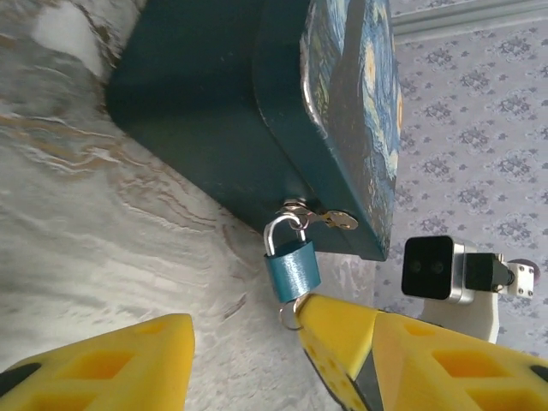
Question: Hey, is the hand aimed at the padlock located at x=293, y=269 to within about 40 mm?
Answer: yes

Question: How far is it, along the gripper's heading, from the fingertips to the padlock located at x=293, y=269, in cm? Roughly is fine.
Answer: 6

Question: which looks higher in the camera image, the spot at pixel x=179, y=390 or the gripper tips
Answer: the gripper tips

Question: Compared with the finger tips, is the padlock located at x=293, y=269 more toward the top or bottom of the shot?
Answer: top

